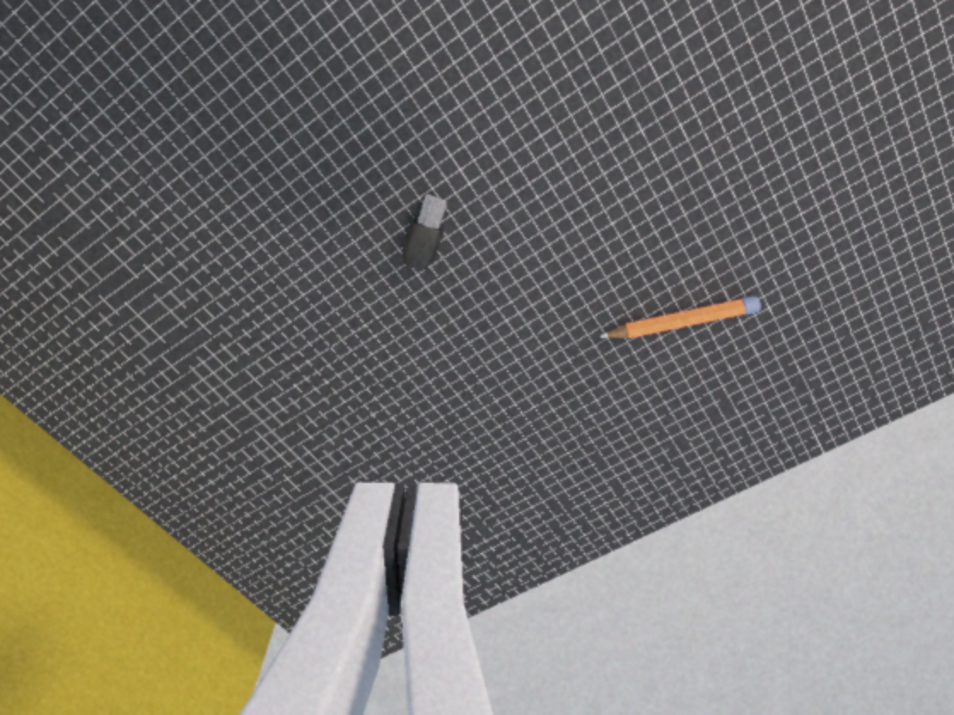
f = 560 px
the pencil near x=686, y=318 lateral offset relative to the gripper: Right 5.5in.
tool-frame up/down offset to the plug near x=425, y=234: Up 0.3in.
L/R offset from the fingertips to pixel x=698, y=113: Right 5.1in.
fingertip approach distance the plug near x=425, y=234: 7.6in.
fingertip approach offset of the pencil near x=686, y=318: 8.0in.
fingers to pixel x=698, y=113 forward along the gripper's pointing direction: 8.3in.
